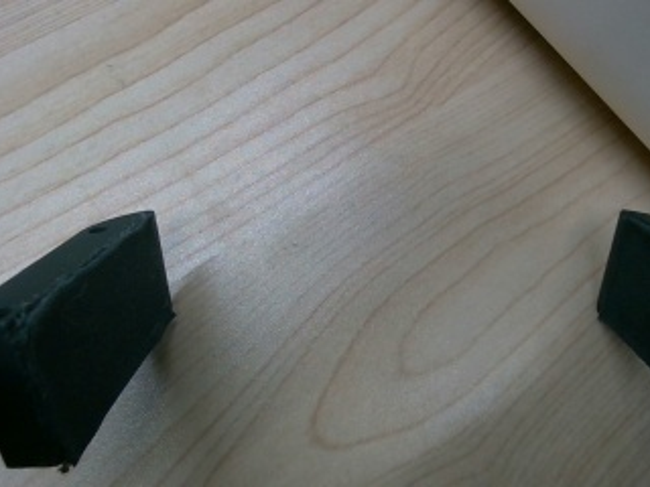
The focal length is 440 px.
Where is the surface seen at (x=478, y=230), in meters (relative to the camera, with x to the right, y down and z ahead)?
(0.037, -0.003, 0.103)

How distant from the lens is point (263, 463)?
0.086 metres

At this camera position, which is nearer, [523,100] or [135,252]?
[135,252]

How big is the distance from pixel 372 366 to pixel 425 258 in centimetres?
2.7

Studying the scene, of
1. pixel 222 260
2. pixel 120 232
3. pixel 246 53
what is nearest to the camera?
pixel 120 232

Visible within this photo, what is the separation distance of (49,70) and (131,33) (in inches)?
0.94

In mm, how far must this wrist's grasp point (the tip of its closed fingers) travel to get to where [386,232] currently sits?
4

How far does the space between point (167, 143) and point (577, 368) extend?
11.0cm

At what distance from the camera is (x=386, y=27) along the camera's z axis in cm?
12.8

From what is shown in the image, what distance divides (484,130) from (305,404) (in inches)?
3.20

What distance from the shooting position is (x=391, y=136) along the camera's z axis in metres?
0.114

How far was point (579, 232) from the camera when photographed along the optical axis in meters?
0.102

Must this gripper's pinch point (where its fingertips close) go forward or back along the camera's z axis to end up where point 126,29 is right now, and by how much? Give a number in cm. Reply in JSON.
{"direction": "forward", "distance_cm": 2.4}

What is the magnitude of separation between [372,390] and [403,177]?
0.051 meters

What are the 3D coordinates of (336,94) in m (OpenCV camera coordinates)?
(0.003, -0.040, 0.119)

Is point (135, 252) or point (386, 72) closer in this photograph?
point (135, 252)

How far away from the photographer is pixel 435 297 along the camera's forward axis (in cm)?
9.7

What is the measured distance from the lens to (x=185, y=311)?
0.325ft

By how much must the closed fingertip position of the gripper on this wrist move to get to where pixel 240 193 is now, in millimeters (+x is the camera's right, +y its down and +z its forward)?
(-33, -8, 2)

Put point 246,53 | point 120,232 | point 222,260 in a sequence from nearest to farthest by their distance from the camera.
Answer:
point 120,232, point 222,260, point 246,53

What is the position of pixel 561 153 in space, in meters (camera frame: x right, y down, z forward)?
(0.062, -0.024, 0.110)

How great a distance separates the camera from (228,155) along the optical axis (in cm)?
11.4

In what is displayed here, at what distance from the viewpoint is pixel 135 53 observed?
0.127m

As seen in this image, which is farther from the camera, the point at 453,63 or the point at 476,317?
the point at 453,63

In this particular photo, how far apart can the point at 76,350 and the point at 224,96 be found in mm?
78

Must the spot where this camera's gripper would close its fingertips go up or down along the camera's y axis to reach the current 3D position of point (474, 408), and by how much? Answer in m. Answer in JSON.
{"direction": "down", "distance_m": 0.038}

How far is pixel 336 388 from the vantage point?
91 mm
